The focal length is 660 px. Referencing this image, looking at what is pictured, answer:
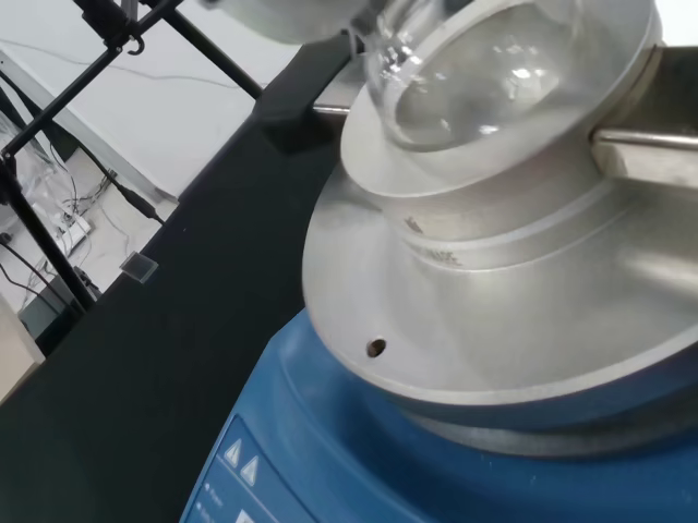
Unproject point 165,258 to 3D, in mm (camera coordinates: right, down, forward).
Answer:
(-131, -3, 469)

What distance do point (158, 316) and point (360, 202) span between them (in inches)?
10.29

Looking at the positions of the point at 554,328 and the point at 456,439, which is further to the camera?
the point at 456,439

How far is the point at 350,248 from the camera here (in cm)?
18.8

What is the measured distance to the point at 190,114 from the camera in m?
2.21

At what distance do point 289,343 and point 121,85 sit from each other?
2073 mm

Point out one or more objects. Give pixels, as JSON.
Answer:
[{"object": "clear round-bottom flask", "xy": [479, 72]}]

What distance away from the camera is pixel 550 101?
5.27 inches

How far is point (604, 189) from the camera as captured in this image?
13.6 cm

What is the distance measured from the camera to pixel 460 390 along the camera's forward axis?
0.452ft

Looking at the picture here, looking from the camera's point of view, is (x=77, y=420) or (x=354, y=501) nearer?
(x=354, y=501)

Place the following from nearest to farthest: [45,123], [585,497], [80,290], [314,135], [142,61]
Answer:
[585,497] → [314,135] → [45,123] → [80,290] → [142,61]

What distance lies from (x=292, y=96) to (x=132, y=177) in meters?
2.24

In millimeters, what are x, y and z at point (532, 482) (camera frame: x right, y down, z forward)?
(41, 50, 154)

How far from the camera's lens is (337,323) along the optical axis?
6.77 inches

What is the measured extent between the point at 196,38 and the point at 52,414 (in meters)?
0.59

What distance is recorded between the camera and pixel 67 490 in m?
0.36

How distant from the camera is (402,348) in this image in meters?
0.15
